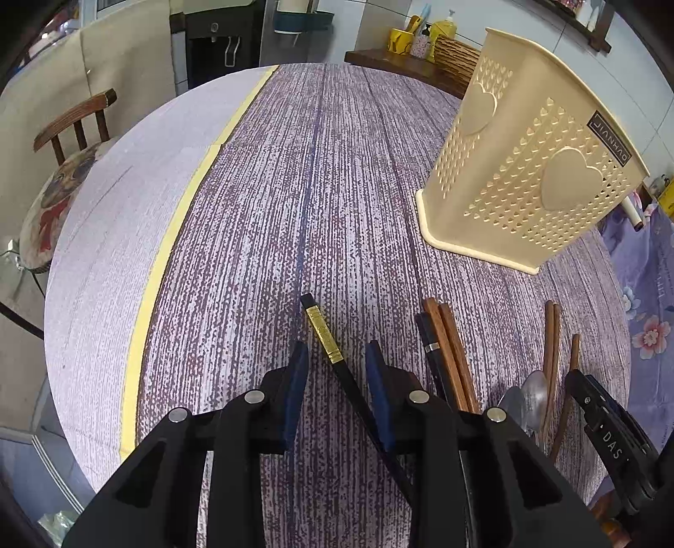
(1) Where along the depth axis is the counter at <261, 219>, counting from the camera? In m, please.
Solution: 0.164 m
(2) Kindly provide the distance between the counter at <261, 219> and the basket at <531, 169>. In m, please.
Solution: 0.172 m
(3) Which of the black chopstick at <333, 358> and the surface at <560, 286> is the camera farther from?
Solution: the surface at <560, 286>
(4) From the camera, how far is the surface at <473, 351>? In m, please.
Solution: 0.145 m
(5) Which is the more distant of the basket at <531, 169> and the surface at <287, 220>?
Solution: the surface at <287, 220>
